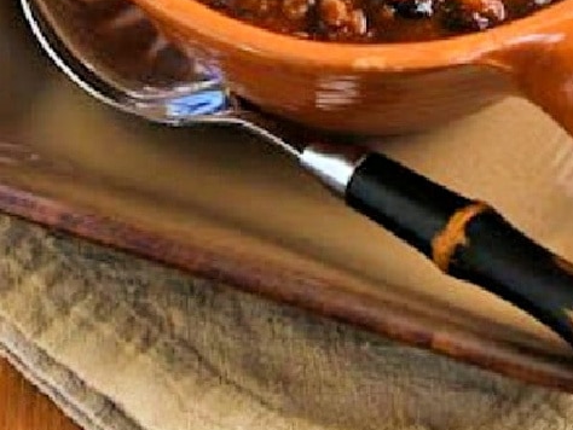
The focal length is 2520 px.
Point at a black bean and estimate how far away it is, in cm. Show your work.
Location: (474, 9)
Edges: (446, 7), (504, 10)
Span in the image = sqrt((504 - 446)**2 + (10 - 7)**2) = 58 px
Actual span ~ 1.1 cm
Depth = focal length * actual span / span in the image = 2520 * 1.1 / 58 = 47.8 cm
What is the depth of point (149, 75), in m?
0.547
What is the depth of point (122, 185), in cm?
53.0
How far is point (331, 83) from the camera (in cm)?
50.0
